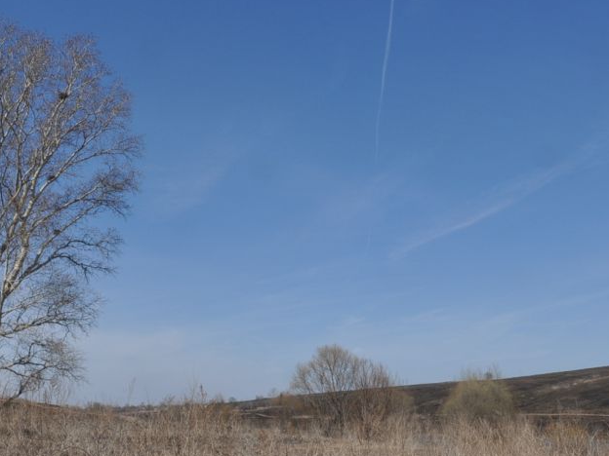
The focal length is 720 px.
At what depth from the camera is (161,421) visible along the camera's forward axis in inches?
375

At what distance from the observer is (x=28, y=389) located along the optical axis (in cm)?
1358

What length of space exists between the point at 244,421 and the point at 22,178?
28.1 feet

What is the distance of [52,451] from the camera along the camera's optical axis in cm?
764

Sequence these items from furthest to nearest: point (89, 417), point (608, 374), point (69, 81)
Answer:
1. point (608, 374)
2. point (69, 81)
3. point (89, 417)

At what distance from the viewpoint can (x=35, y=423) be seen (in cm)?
940

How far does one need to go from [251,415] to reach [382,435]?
5.40 metres

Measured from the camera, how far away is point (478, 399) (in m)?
37.8

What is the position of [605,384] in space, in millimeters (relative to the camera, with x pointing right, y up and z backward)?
(28291, -15041, -73175)

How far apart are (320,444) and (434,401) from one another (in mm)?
53059

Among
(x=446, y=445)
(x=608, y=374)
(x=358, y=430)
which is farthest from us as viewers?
(x=608, y=374)

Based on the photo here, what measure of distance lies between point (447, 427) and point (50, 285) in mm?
9154

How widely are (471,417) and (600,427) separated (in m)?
16.0

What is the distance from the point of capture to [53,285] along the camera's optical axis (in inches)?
635

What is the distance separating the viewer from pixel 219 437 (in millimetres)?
9594

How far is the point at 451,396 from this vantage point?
40.9 metres

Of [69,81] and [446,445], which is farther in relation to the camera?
[69,81]

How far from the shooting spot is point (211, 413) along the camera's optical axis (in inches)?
427

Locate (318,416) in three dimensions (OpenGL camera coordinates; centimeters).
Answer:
(36, -567, -2181)

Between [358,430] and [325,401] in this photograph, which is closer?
[358,430]

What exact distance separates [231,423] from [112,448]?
3.25 meters

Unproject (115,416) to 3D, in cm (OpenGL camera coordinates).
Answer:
(-261, -261, -968)
